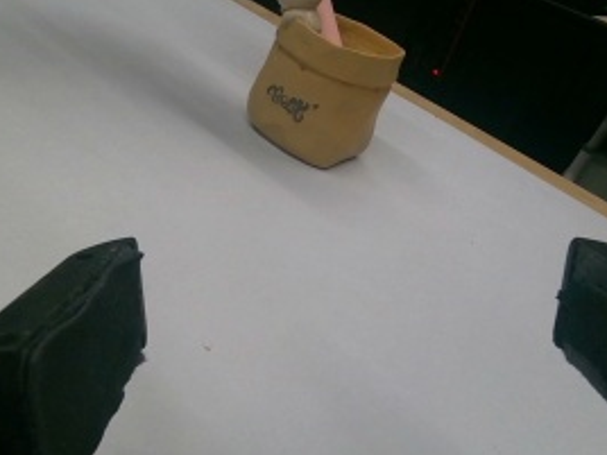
Tell me if the tan sack-shaped pot @ <322, 87> would slide into a 17 centimetres opening without touching the sides.
(A) No (B) Yes
Answer:
(B) Yes
